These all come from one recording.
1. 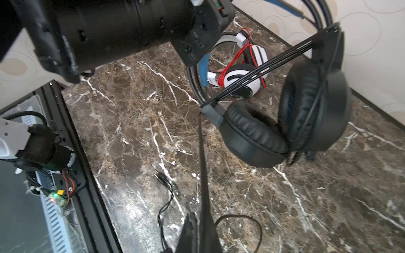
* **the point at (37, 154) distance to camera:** 36.0 centimetres
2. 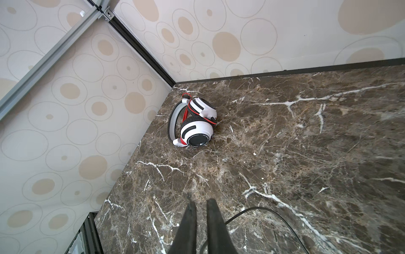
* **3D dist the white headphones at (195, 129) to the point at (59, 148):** 57.5 centimetres
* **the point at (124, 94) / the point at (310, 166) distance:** 75.8 centimetres
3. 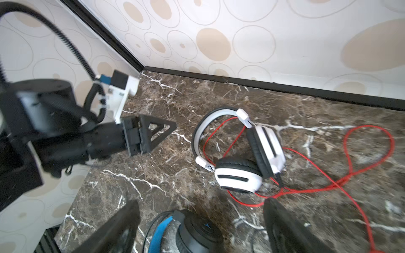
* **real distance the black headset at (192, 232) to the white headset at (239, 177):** 13.1 centimetres
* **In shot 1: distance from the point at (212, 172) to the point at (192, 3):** 35.5 centimetres
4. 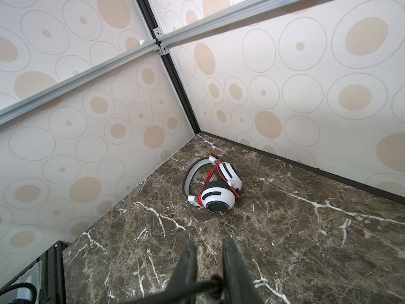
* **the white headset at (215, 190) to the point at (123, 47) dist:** 60.3 centimetres
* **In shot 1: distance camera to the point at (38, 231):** 40.0 centimetres
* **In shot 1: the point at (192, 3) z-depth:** 13.8 centimetres
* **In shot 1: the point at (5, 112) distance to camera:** 55.3 centimetres
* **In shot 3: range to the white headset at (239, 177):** 26.7 centimetres
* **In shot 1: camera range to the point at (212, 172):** 42.8 centimetres
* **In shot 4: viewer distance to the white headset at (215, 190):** 45.6 centimetres
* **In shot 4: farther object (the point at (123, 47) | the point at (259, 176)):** the point at (123, 47)
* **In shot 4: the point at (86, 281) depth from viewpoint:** 51.6 centimetres
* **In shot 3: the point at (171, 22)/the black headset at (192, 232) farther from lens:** the point at (171, 22)
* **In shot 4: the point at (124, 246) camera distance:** 55.2 centimetres
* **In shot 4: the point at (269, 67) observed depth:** 45.4 centimetres
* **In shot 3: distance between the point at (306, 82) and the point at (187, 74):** 38.6 centimetres
